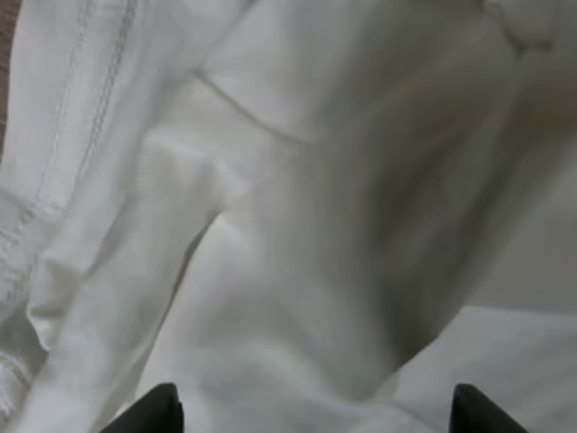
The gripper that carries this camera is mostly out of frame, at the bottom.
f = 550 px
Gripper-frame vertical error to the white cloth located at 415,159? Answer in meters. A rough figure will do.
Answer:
You'd move 0.03 m up.
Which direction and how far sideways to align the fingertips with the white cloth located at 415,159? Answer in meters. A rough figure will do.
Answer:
Looks like 0.02 m to the right.
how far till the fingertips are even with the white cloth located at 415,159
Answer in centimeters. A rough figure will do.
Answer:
5 cm forward.
